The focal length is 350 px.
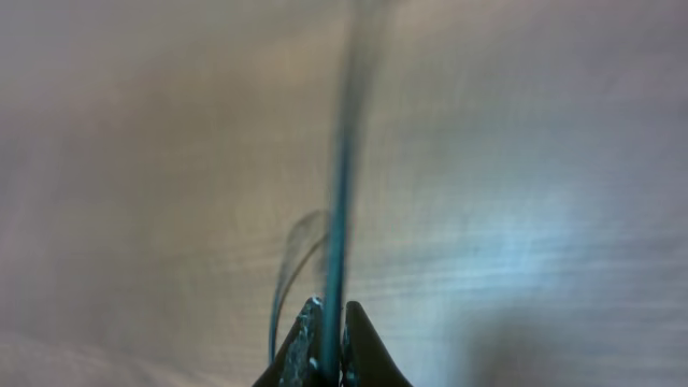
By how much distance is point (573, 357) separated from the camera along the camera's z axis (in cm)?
17.0

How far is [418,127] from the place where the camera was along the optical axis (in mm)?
214

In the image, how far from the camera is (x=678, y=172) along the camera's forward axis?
0.166m

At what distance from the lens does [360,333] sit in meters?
0.072

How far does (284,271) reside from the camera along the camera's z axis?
23.5 cm

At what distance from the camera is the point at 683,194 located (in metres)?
0.164

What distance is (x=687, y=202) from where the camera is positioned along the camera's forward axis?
163 mm

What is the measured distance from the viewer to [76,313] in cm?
29.9

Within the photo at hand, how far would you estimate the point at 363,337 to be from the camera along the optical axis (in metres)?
0.071
